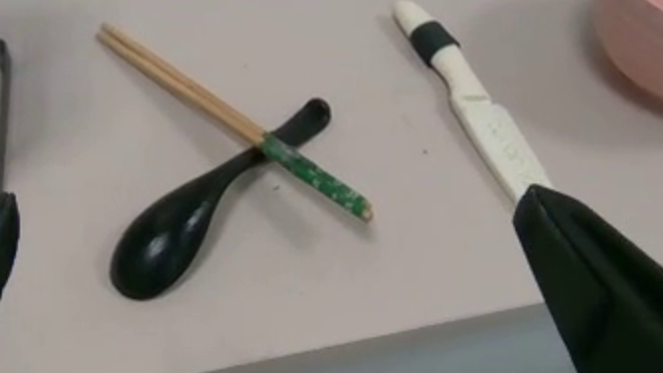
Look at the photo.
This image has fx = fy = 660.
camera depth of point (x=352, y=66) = 43 centimetres.
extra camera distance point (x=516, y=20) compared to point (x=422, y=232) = 14 centimetres.
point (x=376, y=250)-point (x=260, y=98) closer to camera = Point (x=376, y=250).
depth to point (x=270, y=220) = 34 centimetres.
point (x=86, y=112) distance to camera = 38 centimetres.
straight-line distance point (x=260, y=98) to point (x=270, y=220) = 10 centimetres.
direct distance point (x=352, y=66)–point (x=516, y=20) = 13 centimetres.
